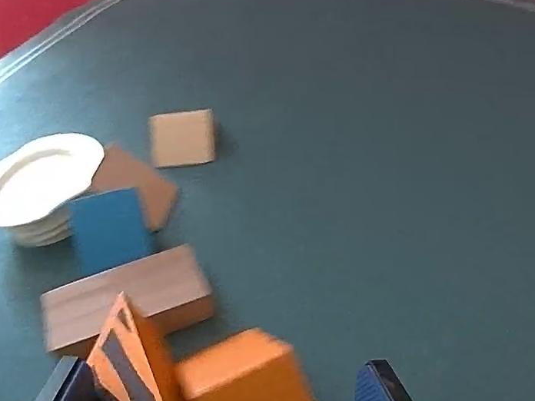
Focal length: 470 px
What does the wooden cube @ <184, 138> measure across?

around 0.033 m

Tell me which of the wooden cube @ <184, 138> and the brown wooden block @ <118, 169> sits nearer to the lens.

the brown wooden block

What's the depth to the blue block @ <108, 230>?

around 0.185 m

